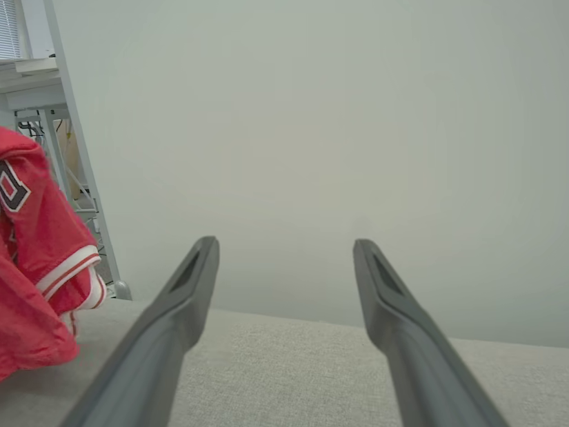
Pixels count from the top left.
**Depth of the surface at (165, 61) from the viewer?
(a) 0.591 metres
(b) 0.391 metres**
a

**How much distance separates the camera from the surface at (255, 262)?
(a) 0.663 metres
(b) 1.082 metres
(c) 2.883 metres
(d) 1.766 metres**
a

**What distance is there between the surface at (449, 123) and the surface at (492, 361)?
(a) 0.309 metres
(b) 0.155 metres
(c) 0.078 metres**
a

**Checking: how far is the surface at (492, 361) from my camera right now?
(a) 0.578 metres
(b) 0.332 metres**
b

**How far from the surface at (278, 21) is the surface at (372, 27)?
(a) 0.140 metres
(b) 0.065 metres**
a

